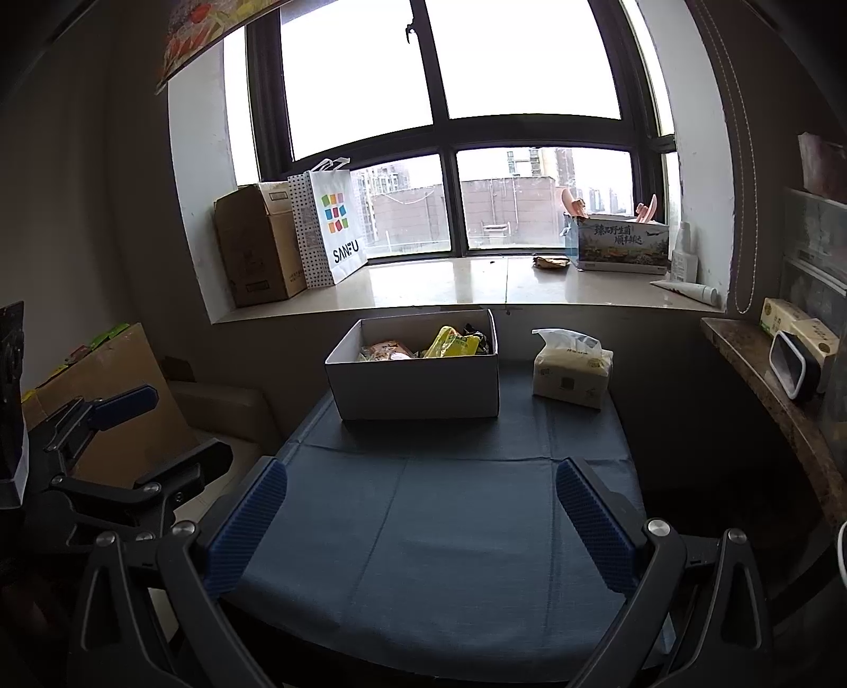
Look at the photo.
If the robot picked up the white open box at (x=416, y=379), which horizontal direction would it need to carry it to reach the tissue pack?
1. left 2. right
2
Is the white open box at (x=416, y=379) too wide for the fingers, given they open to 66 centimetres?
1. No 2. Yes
1
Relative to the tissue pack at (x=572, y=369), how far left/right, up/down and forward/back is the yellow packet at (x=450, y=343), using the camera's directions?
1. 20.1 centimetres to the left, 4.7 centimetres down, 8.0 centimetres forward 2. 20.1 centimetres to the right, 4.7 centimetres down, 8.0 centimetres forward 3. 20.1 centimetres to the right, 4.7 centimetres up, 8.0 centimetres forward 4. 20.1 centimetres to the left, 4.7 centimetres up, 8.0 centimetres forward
4
